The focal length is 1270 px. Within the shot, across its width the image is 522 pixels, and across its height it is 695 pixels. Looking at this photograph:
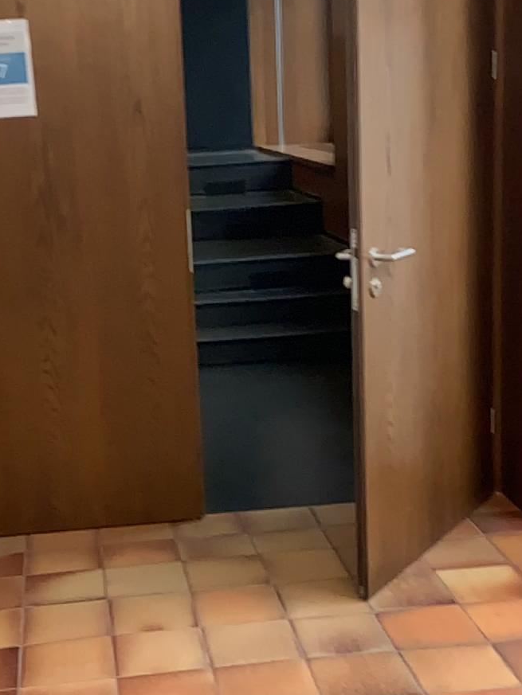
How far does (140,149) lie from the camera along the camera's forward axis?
412 cm

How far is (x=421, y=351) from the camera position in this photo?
4.00 metres

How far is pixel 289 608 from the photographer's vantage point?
3.68 metres

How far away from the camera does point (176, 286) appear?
4.25 m

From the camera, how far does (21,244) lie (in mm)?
4136

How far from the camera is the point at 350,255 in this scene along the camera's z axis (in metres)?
3.59

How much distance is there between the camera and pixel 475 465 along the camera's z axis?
444 centimetres

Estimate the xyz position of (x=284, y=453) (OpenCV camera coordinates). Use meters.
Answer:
(0.08, 0.37, 4.42)

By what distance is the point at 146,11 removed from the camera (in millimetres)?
4028

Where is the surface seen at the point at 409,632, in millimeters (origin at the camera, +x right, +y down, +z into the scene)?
(405, 780, 3492)

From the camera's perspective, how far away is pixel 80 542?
4.23 meters

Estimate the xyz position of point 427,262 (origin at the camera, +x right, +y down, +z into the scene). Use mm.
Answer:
(532, -273, 4085)
